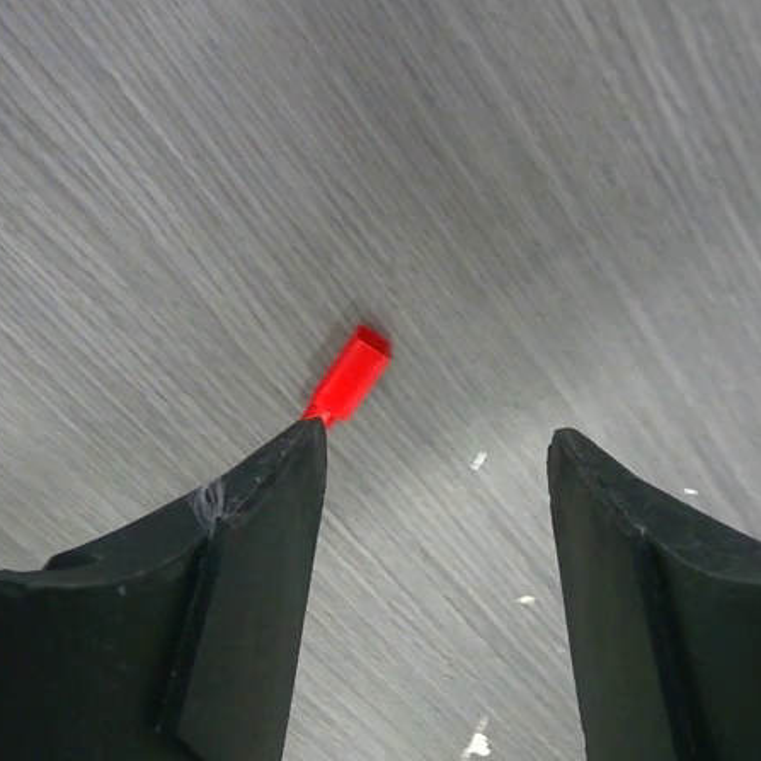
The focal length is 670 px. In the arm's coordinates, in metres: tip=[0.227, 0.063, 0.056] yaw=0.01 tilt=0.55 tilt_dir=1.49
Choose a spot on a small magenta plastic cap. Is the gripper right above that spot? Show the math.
Small magenta plastic cap: at (361, 361)
Where the gripper would land: (422, 360)
Error right in the picture ≈ -0.017 m
Error up in the picture ≈ 0.004 m
Picture right, in the arm's axes = (cos(yaw), sin(yaw)) = (cos(0.01), sin(0.01)) = (1.000, 0.010)
Picture up, in the arm's axes = (-sin(yaw), cos(yaw)) = (-0.010, 1.000)
Move = error right × picture right + error up × picture up = -0.017 × (1.000, 0.010) + 0.004 × (-0.010, 1.000) = (-0.017, 0.004) m
Target = tip + move = (0.227, 0.063) + (-0.017, 0.004) = (0.210, 0.067) m
Distance to move = √((-0.017)² + 0.004²) = 0.017 m
Lined up (within 0.02 m)? 0.017 < 0.02, so yes
